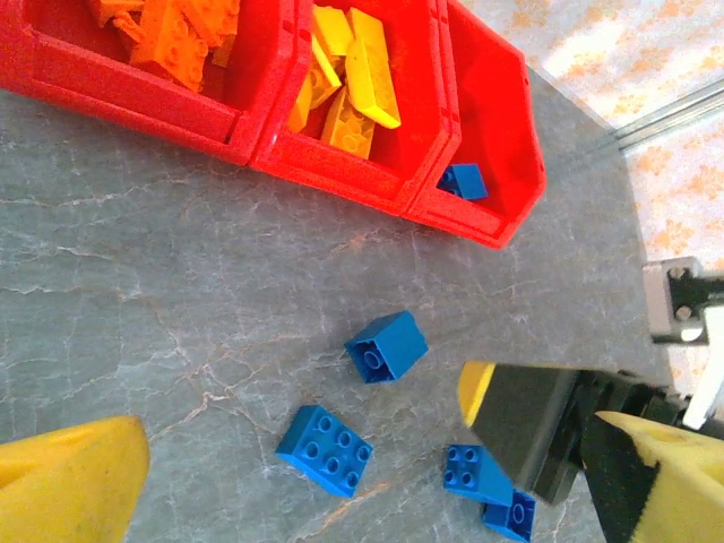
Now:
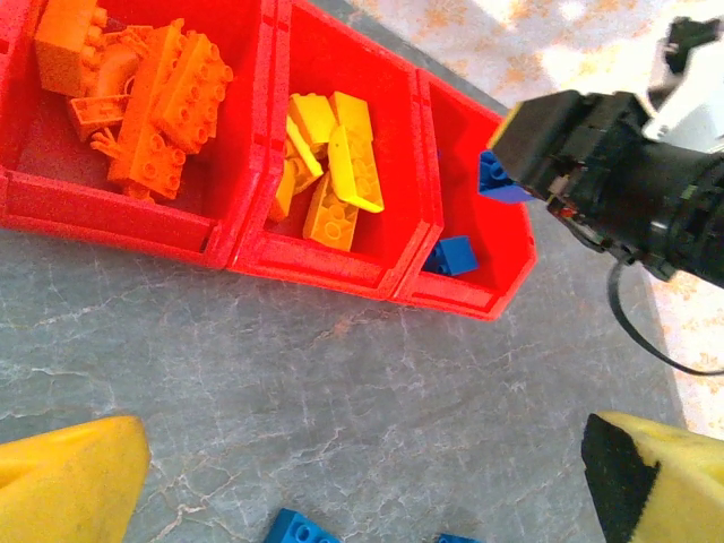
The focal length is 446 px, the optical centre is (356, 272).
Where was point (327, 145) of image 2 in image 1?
[344, 58]
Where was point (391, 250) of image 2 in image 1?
[409, 163]
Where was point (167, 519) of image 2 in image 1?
[194, 404]
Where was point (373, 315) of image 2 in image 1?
[386, 234]
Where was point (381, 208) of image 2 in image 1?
[398, 123]
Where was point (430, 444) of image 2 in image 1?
[439, 361]
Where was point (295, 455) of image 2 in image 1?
[314, 358]
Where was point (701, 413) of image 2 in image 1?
[686, 361]
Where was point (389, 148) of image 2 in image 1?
[406, 66]
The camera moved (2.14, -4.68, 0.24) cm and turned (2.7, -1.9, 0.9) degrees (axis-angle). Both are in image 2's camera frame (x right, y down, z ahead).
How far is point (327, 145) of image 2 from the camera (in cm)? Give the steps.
Same point in image 1: (344, 58)
Lens distortion: small
Corrected for the turn = (344, 58) rotated by (-2.7, 1.9, -0.9) degrees = (356, 83)
Shift in y = 83 - 145 = -62 px
Pixels from centre = 83 - 272 = -189 px
Depth = (focal length * move down - pixels from centre * move ahead) / shift = (446 * (-4.68) - (-189) * 0.24) / (-62) = (-2087.28 - (-45.36)) / (-62) = -2041.92 / (-62) = 32.9 cm
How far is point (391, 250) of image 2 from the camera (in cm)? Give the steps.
Same point in image 1: (409, 163)
Lens distortion: small
Corrected for the turn = (409, 163) rotated by (-2.7, 1.9, -0.9) degrees = (422, 184)
Shift in y = 184 - 250 = -66 px
Pixels from centre = 184 - 272 = -88 px
Depth = (focal length * move down - pixels from centre * move ahead) / shift = (446 * (-4.68) - (-88) * 0.24) / (-66) = (-2087.28 - (-21.12)) / (-66) = -2066.16 / (-66) = 31.3 cm
